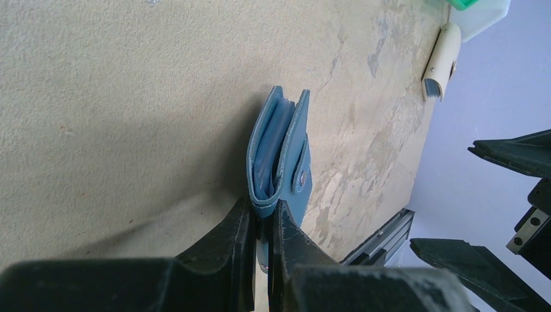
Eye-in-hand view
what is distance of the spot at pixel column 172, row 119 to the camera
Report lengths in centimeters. That's 13.2 cm.
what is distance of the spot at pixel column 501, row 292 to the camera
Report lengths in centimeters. That's 17.6 cm.
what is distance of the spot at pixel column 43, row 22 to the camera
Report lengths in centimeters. That's 8.9 cm.
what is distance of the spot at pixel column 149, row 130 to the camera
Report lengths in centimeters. That's 12.5 cm.
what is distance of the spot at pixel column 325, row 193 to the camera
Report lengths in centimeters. That's 28.1 cm.
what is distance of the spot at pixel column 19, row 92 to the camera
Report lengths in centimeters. That's 8.8 cm.
